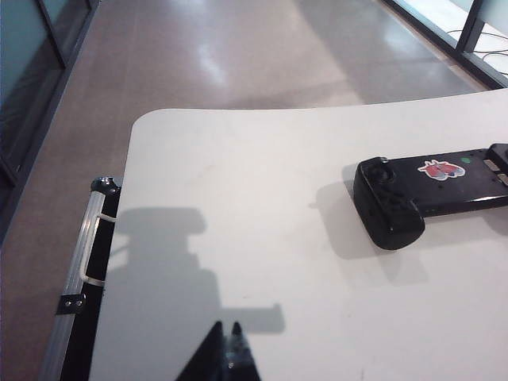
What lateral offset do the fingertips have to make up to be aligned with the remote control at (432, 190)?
The lateral shift required before the jaws line up with the remote control at (432, 190) is 0.189 m right.

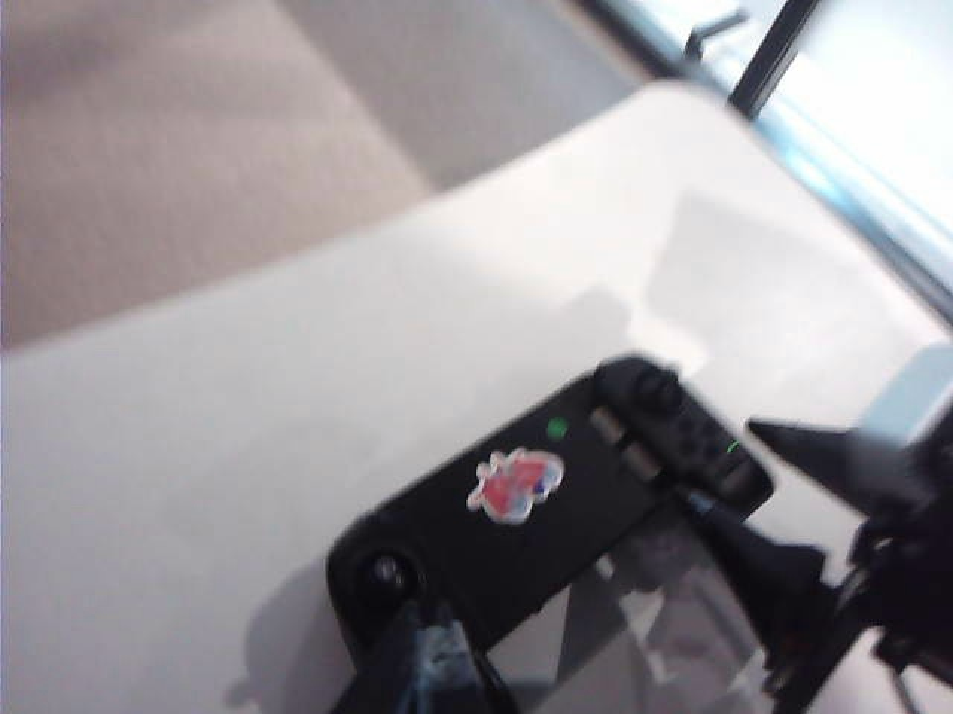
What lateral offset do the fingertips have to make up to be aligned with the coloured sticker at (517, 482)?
The lateral shift required before the jaws line up with the coloured sticker at (517, 482) is 0.021 m right.

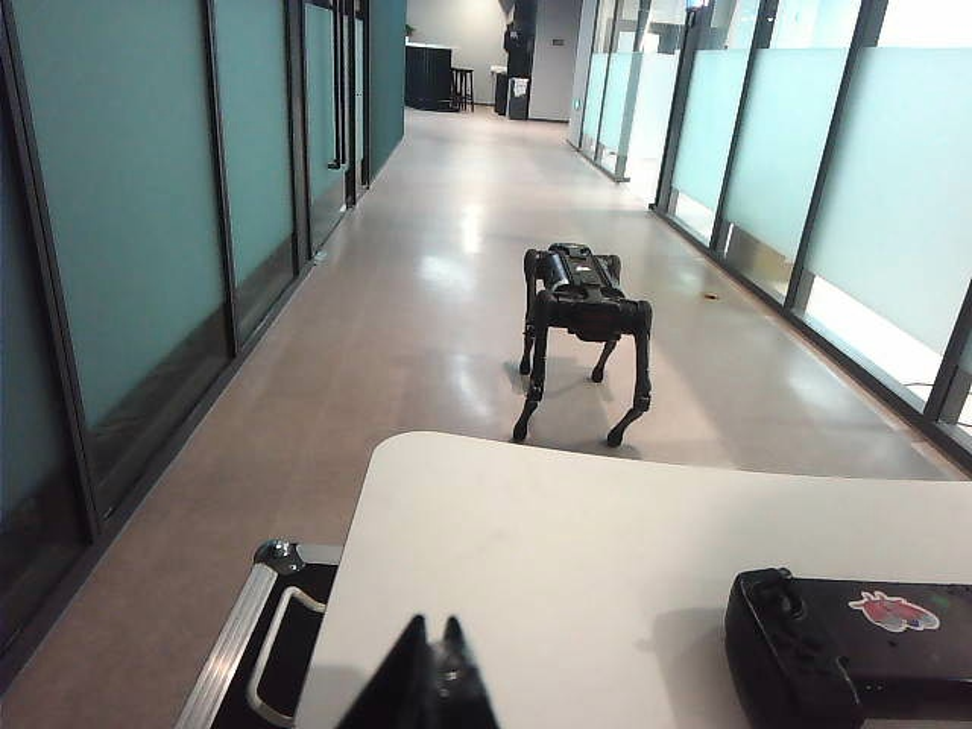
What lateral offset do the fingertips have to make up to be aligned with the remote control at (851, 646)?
The lateral shift required before the jaws line up with the remote control at (851, 646) is 0.201 m right.

